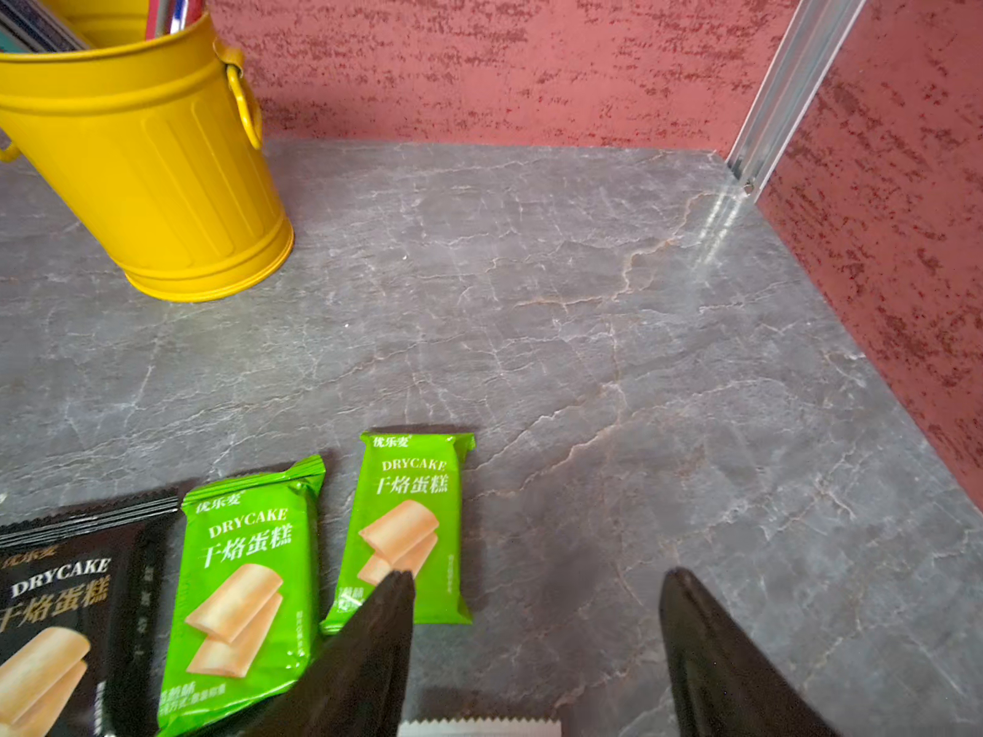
(1) The black packet at pixel (78, 564) — left of the gripper or not? Write 1 for yes and 0 for no.
Solution: 1
(2) How far must you still advance to be level with the shiny green cookie packet at pixel (242, 648)? Report lengths in millimeters.
Solution: 20 mm.
(3) Would the gripper have to move left or right to meet the shiny green cookie packet at pixel (242, 648)?
Solution: Left.
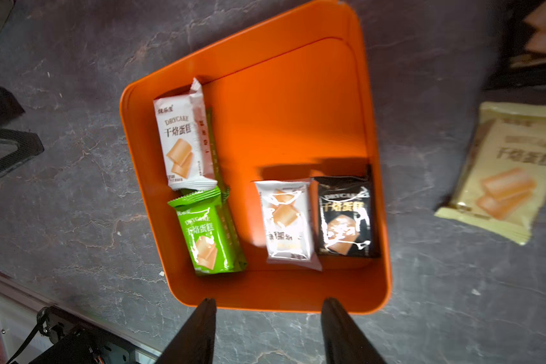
(4) The pale yellow packet at pixel (489, 205) — left of the gripper or not? Write 1 for yes and 0 for no.
Solution: 0
(5) How far must you still advance to be level with the pale yellow packet at pixel (489, 205)? Report lengths in millimeters.
Solution: 66 mm.
(6) Would the gripper have to move left or right to meet the white packet at pixel (180, 110)?
Solution: Left.
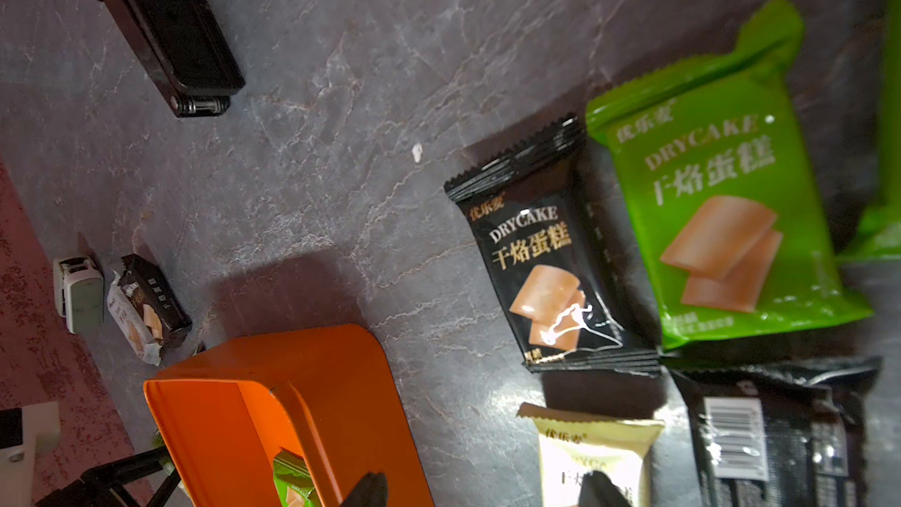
(7) The pale yellow packet at pixel (586, 442) — left of the gripper or not? Write 1 for yes and 0 for no.
Solution: 0
(8) How far must you still advance to be level with the black packet at pixel (520, 200)? Report lengths in millimeters.
Solution: 66 mm.
(9) Would the gripper have to move left or right to meet the black packet at pixel (520, 200)?
Solution: Right.
